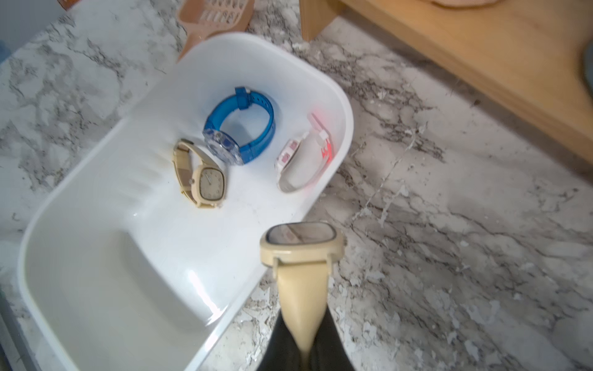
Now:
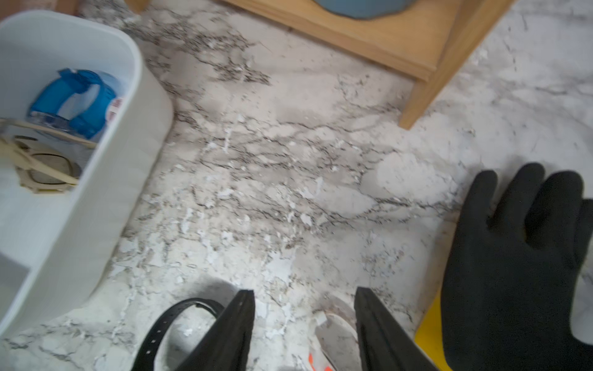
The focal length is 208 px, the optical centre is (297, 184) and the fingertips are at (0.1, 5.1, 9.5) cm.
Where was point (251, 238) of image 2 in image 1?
[399, 345]
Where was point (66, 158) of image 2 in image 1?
[222, 172]
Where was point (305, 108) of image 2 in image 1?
[486, 205]
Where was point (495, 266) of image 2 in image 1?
out of view
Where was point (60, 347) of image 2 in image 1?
out of view
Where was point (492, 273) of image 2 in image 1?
out of view
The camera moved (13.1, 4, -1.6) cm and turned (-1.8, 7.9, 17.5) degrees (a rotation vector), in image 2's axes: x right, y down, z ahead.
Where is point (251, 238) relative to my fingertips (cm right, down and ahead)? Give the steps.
In image 1: (399, 345)
Lens distortion: small
Corrected for the turn = (399, 345) rotated by (1.8, -7.9, -17.5) degrees = (402, 294)
Disparity in x = 402 - 251 = 151 px
Pixels from centre = 402 - 297 = 105 px
Depth = (focal length * move right - pixels from centre * move ahead) / disparity = (208 * 13.1 - 105 * (-1.6)) / 151 = (2724.8 - (-168)) / 151 = 2892.8 / 151 = 19.2 cm
Right of the camera: about -4.2 cm
Down from the camera: about 4.7 cm
Offset = (right, down, depth) - fingertips = (-4.2, 4.7, 19.2) - (0.1, 5.1, 9.5) = (-4.3, -0.4, 9.7) cm
Between the fingers? no
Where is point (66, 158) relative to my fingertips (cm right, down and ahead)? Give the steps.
In image 1: (222, 172)
Lens distortion: small
Corrected for the turn = (222, 172) rotated by (1.8, -7.9, -17.5) degrees = (187, 194)
Disparity in x = 187 - 66 = 121 px
Pixels from centre = 187 - 297 = -110 px
Depth = (focal length * move right - pixels from centre * move ahead) / disparity = (208 * 13.1 - (-110) * (-1.6)) / 121 = (2724.8 - 176) / 121 = 2548.8 / 121 = 21.1 cm
Right of the camera = (x - centre x) * depth / focal length = (66 - 297) * 21.1 / 208 = -23.4 cm
Down from the camera = (y - centre y) * depth / focal length = (158 - 184) * 21.1 / 208 = -2.6 cm
Offset = (right, down, depth) - fingertips = (-23.4, -2.6, 21.1) - (0.1, 5.1, 9.5) = (-23.5, -7.7, 11.6) cm
Between the fingers? no
